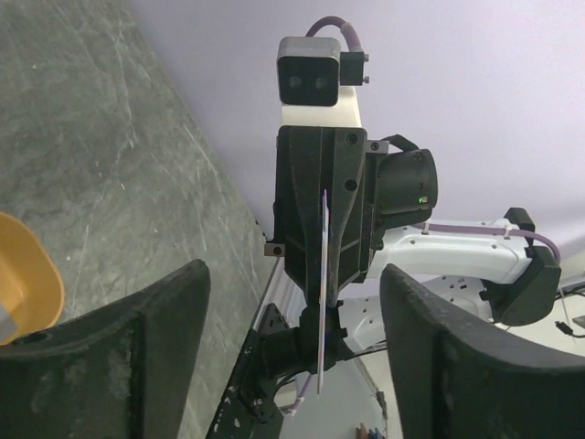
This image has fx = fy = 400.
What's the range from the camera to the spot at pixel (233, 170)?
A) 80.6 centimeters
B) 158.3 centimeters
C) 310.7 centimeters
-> A)
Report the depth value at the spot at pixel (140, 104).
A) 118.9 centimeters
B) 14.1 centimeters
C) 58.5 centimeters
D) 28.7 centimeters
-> C)
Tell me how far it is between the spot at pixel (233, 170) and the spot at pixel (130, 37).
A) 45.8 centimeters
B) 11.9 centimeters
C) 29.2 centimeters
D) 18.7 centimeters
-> C)
